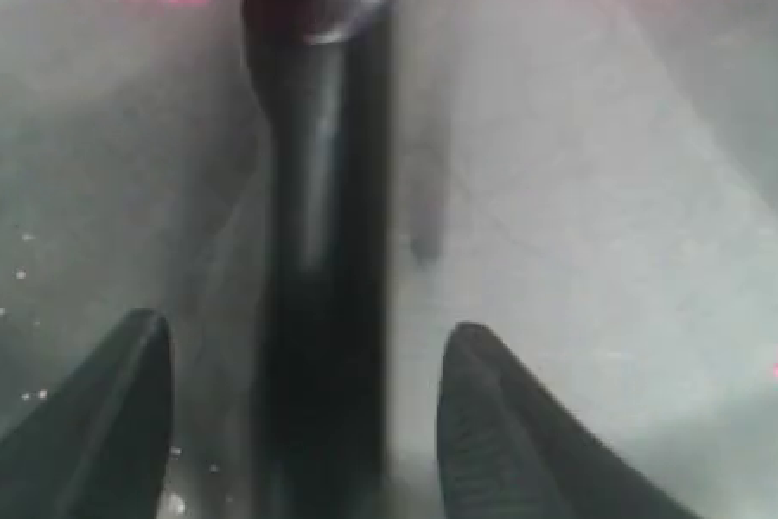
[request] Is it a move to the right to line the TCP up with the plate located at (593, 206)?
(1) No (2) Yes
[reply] 2
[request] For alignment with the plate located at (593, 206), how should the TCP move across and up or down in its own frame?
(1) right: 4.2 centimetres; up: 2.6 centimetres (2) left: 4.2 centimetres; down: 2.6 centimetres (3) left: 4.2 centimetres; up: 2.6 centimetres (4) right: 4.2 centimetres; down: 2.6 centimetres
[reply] 1
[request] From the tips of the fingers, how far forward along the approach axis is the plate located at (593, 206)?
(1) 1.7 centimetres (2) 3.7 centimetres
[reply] 1
